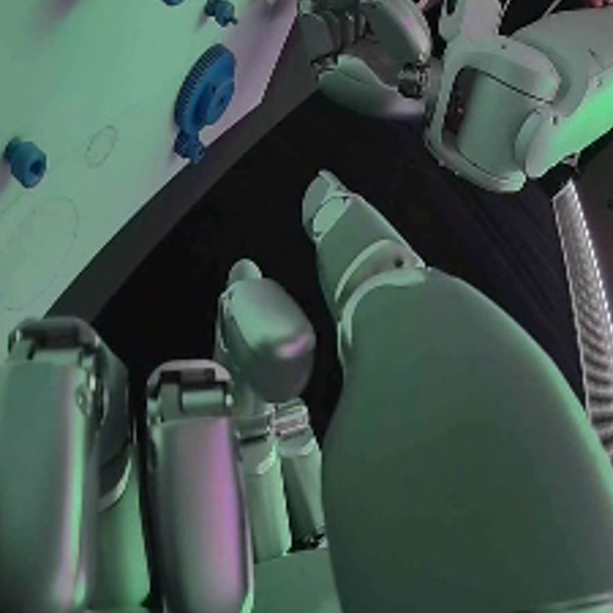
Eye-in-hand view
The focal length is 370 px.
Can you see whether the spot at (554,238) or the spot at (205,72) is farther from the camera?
It would be the spot at (554,238).

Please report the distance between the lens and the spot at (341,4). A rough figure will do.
It's 27 centimetres away.

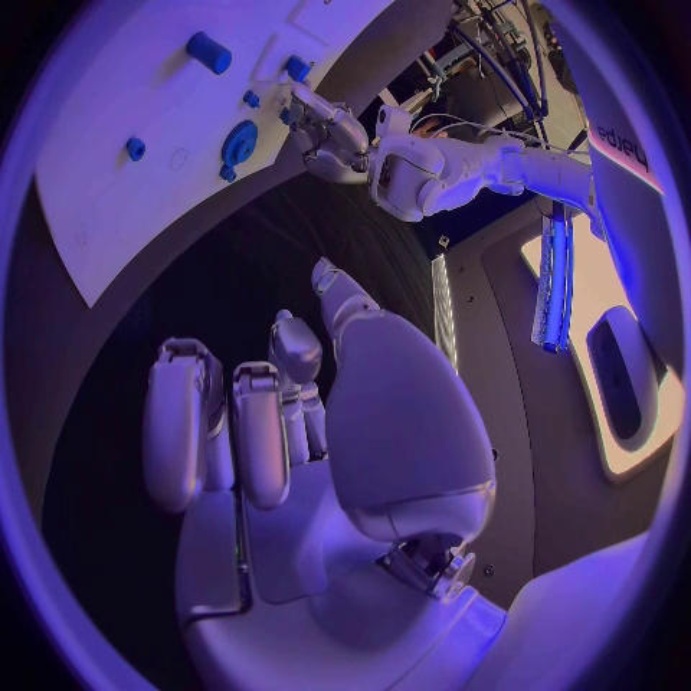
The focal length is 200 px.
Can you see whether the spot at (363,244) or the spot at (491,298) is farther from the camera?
It would be the spot at (491,298).

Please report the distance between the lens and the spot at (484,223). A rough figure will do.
It's 228 centimetres away.

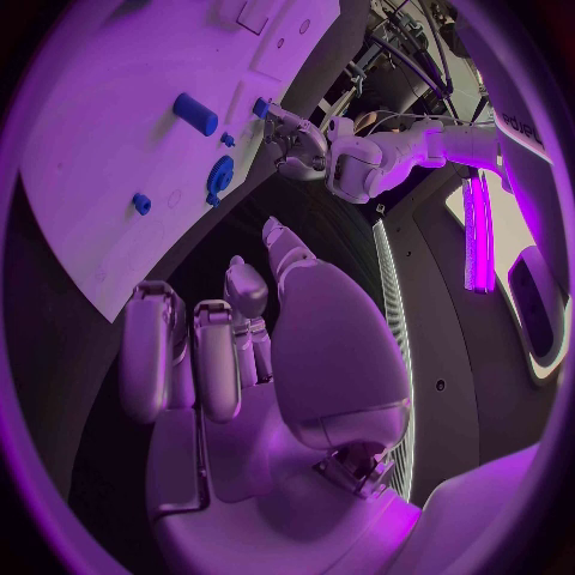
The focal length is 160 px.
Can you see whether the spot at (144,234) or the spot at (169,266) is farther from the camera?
It would be the spot at (169,266).

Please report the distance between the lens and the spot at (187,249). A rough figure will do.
It's 33 centimetres away.

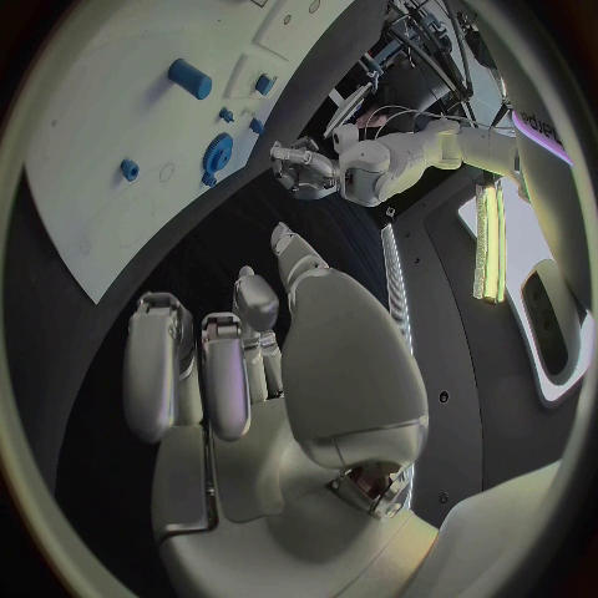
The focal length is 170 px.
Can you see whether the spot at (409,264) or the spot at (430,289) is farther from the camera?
It would be the spot at (409,264).

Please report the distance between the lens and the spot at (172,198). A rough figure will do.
It's 19 centimetres away.

